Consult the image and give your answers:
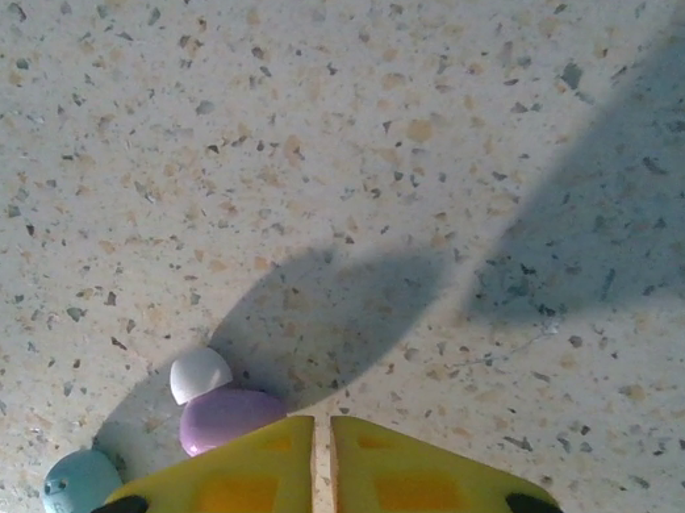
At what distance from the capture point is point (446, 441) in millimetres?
104

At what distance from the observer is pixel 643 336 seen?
9.5 centimetres

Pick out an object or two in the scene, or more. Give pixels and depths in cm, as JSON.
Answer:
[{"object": "lilac earbud", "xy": [232, 418], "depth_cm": 10.1}]

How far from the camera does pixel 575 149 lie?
0.302ft

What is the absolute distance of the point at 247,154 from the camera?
10.1 cm

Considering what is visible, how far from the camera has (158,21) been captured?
0.326 feet

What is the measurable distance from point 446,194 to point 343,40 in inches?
1.35

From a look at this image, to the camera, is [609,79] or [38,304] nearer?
[609,79]

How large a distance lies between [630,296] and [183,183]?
8.7 centimetres

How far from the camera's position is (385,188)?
0.10 meters

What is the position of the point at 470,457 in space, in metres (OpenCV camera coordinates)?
(0.025, 0.040, 0.103)

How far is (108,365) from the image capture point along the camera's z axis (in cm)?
11.2

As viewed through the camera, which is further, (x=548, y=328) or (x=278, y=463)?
(x=548, y=328)

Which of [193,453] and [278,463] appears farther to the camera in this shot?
[193,453]

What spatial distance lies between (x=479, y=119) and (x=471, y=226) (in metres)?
0.02

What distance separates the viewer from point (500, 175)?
0.310ft

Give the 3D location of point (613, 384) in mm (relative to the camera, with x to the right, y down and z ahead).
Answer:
(50, 24, 97)

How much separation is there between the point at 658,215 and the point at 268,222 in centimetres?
7.0
